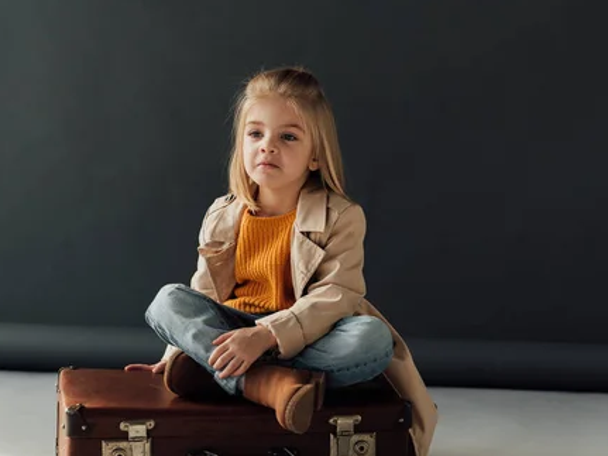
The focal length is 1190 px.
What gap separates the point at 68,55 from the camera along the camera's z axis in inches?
154

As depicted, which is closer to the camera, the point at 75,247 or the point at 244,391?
the point at 244,391

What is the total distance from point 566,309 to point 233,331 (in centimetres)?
169

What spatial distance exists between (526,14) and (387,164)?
0.65m

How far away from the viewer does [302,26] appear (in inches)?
152

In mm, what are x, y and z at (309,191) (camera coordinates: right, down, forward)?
(13, -85, 2779)

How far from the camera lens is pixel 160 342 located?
380 cm

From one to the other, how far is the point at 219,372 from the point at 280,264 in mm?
353

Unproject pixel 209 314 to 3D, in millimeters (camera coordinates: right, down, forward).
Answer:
(-208, 189, 2624)

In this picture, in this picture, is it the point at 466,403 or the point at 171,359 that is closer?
the point at 171,359

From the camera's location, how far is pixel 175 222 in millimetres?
3944

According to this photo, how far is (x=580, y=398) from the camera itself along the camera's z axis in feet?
12.1

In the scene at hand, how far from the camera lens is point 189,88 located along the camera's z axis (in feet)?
12.8

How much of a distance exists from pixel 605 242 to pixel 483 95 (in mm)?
622

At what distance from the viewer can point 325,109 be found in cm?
276

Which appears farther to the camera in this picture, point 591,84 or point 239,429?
point 591,84

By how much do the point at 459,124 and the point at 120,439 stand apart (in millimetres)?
1846

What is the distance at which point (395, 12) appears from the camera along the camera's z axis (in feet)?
12.6

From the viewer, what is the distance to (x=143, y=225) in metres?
3.95

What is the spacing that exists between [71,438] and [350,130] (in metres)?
1.76

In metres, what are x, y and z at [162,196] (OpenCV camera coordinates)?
(-0.47, -0.10, 3.94)
